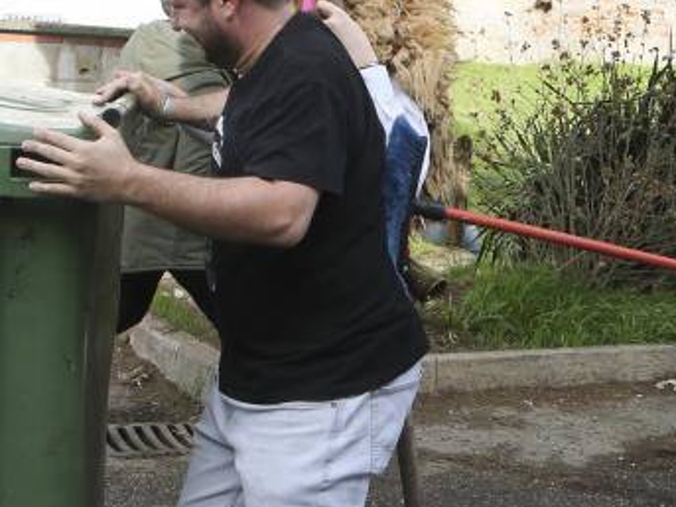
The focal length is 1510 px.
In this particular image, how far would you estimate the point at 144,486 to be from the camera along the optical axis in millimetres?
5592

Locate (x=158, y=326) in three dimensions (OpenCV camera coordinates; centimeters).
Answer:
(-88, 36, 756)

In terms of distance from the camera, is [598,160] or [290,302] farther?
[598,160]

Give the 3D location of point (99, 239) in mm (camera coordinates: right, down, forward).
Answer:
(-489, -27, 3192)

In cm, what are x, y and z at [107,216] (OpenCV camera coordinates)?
(-49, -8, 334)

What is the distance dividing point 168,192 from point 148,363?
479 centimetres

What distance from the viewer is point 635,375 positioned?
7490mm

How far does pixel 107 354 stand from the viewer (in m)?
3.50

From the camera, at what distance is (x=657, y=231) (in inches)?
332

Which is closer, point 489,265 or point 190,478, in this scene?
point 190,478

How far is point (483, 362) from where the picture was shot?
7.15m

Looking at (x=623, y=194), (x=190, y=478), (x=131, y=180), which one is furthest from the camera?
(x=623, y=194)

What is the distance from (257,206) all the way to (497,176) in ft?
21.5

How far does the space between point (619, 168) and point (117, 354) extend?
298 cm

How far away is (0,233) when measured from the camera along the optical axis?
2945mm

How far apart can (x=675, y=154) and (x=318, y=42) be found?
5886mm

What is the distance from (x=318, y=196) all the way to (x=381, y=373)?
1.38 ft

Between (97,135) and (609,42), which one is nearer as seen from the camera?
(97,135)

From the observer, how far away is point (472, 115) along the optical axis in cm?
982

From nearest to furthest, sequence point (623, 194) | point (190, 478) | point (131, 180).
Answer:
point (131, 180), point (190, 478), point (623, 194)

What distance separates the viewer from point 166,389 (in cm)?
709

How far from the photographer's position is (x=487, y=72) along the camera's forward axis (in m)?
14.4

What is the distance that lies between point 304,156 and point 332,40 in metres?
0.32
